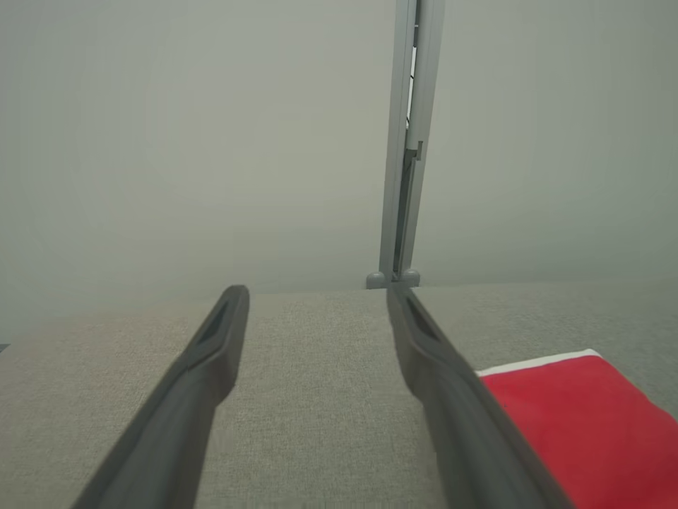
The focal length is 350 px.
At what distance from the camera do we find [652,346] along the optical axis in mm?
337

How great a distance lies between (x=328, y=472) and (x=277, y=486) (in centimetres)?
3.2

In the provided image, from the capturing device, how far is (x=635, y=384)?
0.292 meters

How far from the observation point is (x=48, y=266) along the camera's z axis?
2.181 feet

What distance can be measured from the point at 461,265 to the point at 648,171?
38.6 centimetres

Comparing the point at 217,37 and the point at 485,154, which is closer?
the point at 217,37

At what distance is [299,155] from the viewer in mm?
607

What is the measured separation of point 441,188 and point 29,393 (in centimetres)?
65.1

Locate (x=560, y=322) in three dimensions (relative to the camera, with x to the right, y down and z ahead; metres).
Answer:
(0.230, 0.071, 0.375)

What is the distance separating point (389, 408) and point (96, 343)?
0.303m

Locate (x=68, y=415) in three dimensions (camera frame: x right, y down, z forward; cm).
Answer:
(-21.5, 12.9, 26.5)

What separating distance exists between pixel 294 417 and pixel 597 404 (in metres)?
0.200

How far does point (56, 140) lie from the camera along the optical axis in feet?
1.820

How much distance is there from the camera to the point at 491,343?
0.342m

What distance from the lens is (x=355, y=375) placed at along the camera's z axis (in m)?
0.302

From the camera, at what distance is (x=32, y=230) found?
625 mm

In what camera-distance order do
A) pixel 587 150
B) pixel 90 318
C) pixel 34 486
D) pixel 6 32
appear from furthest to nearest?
1. pixel 587 150
2. pixel 6 32
3. pixel 90 318
4. pixel 34 486

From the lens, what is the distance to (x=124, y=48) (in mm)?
504

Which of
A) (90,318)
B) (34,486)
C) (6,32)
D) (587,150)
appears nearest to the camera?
(34,486)

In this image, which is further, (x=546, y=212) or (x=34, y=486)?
(x=546, y=212)

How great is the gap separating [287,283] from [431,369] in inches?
26.19

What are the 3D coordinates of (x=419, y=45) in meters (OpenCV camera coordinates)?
(0.128, -0.334, 0.553)

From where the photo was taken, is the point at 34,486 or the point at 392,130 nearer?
the point at 34,486
